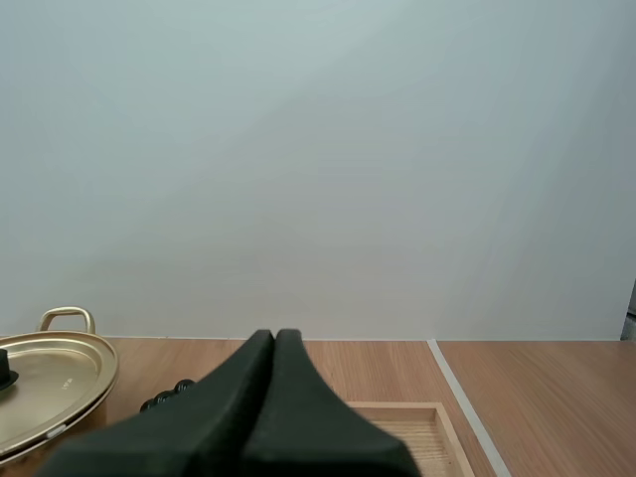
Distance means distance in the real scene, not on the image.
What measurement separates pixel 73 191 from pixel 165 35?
0.211 metres

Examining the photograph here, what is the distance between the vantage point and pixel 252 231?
1.539 feet

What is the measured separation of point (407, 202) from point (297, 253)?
5.80 inches

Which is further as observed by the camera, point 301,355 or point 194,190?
point 194,190

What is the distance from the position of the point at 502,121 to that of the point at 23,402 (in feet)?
1.696

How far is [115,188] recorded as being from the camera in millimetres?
453

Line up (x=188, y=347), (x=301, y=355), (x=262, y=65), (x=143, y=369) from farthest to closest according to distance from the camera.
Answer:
(x=188, y=347) > (x=143, y=369) > (x=262, y=65) > (x=301, y=355)

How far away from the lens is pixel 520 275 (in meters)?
0.487

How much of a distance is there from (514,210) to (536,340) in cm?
18.6

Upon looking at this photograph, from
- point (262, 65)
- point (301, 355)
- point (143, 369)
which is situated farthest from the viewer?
point (143, 369)

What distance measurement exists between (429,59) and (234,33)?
21.2cm

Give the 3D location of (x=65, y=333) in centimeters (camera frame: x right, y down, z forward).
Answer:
(-25.0, 8.9, 37.4)

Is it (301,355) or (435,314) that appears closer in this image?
(301,355)

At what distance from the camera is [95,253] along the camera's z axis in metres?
0.478

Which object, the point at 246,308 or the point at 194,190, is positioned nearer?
the point at 194,190

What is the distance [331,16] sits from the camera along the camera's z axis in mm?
402

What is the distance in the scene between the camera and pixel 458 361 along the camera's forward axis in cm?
46.6

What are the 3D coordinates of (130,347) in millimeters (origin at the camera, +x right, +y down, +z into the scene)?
(-242, 134, 488)

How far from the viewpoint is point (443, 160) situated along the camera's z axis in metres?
0.445

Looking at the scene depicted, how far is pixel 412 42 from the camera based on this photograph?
1.345 feet

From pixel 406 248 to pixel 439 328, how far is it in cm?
12.1

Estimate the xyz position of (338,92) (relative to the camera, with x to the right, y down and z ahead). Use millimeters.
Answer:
(20, -165, 424)

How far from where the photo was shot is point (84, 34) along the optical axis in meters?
0.405
